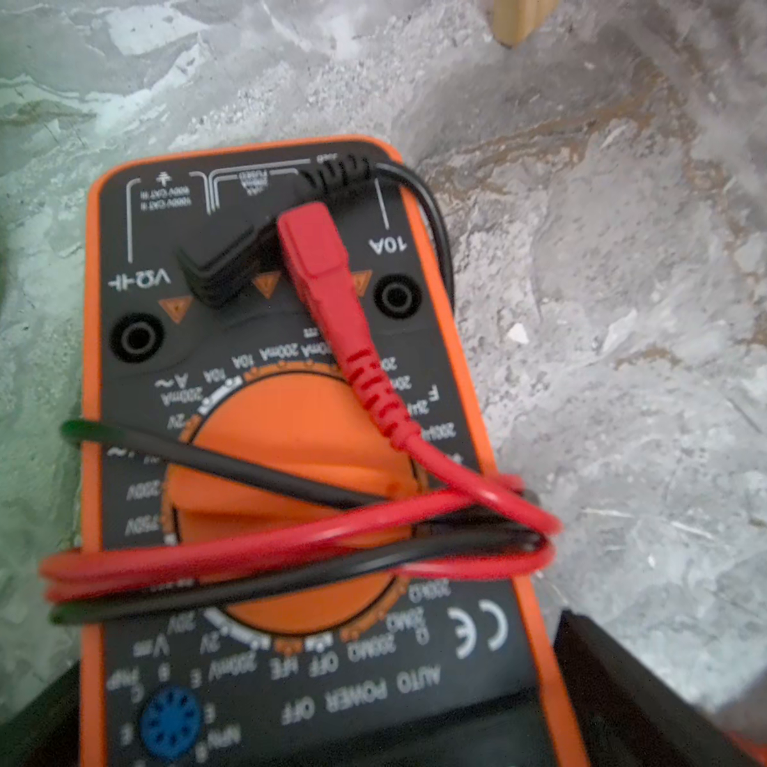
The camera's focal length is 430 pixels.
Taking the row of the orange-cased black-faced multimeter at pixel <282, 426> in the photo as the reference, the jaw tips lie below it.
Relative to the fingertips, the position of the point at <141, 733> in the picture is lower.
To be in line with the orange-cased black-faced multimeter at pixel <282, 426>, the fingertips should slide 12 millimetres to the left.
